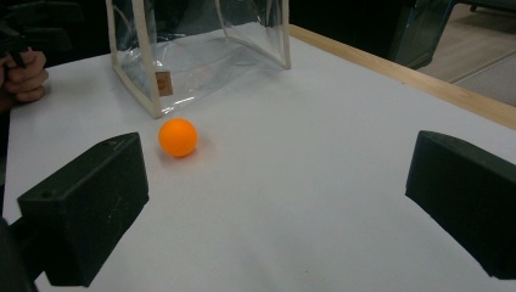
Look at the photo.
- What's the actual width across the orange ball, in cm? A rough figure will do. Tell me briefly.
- Roughly 4cm.
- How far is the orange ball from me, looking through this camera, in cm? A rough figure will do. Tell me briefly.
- Estimated at 27cm.
